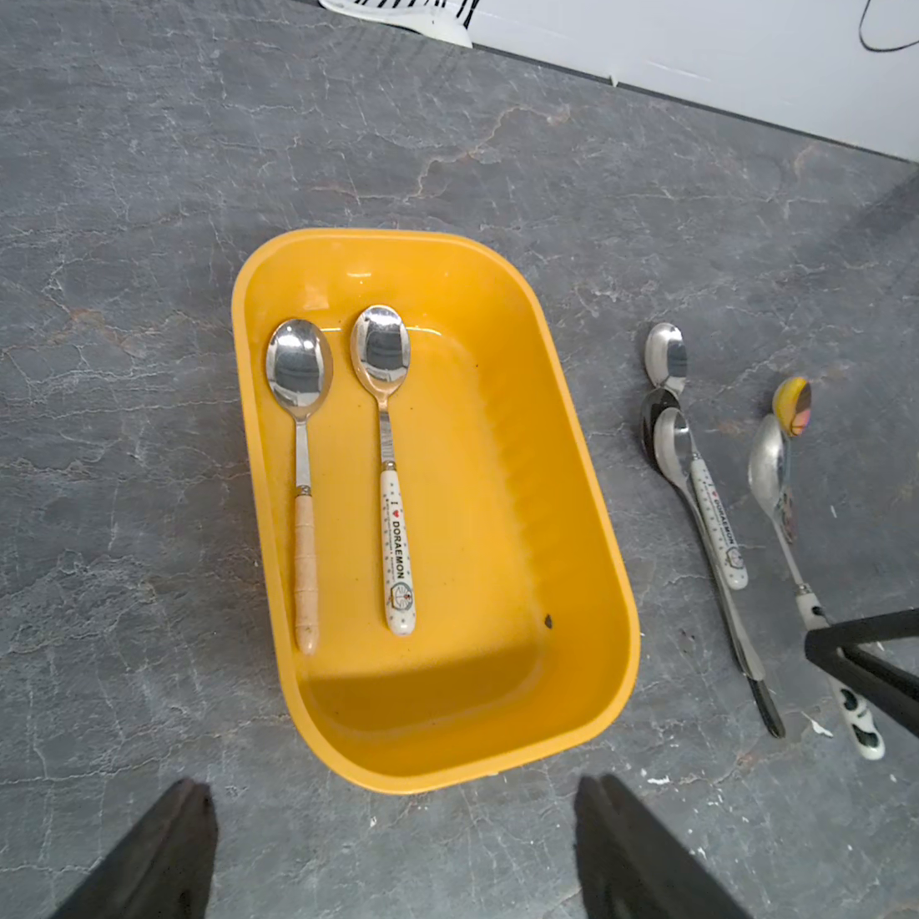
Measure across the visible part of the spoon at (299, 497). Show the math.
Real size ≈ 16.2 cm
Opposite edges: (299, 319), (299, 648)
Size in pixels = 648 - 319 = 329 px
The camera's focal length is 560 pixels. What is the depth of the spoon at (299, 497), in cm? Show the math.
Distance from the camera = focal length × real size / size in pixels = 560 × 16.2 / 329 = 27.6 cm
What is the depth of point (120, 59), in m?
0.370
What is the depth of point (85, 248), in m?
0.318
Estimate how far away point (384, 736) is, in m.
0.270
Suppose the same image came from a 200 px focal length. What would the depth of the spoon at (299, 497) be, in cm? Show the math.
Distance from the camera = focal length × real size / size in pixels = 200 × 16.2 / 329 = 9.8 cm
